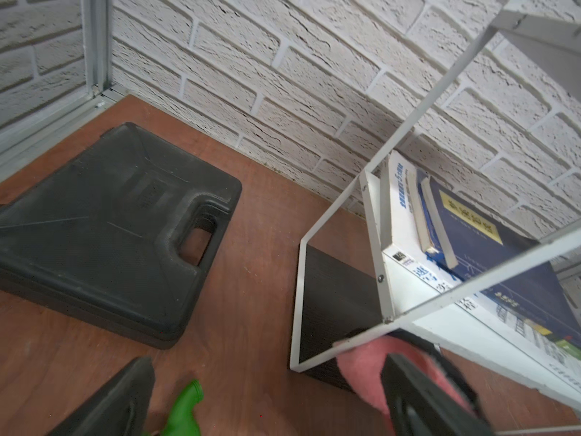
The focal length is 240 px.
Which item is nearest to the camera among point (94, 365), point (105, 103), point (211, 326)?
point (94, 365)

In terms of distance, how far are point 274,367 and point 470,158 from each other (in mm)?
543

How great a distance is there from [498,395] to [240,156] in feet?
2.18

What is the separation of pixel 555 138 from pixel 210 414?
0.71 m

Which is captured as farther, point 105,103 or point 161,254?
point 105,103

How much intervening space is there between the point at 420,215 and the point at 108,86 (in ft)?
1.95

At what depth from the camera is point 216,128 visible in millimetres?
529

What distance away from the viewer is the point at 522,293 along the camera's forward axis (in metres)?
0.26

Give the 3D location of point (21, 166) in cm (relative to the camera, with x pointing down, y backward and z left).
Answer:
(-6.2, -28.2, 34.2)

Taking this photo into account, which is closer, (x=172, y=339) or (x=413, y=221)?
(x=172, y=339)

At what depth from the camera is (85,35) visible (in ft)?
1.30

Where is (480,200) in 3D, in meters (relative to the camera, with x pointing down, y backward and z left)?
(-0.036, -0.598, -0.432)

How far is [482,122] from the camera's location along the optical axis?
49.7cm

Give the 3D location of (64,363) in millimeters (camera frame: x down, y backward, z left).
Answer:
(122, -197, 202)

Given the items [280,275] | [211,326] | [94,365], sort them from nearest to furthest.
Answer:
[94,365] → [211,326] → [280,275]

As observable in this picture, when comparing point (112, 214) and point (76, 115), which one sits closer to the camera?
point (112, 214)

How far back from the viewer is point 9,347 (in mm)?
185

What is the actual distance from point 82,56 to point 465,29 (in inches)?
25.39

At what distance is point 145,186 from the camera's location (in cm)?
27.1

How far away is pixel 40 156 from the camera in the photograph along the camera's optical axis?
0.976ft

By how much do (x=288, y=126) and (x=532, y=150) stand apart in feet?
1.57

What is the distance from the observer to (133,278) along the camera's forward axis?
21.2 cm

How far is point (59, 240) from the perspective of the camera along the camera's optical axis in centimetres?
19.7
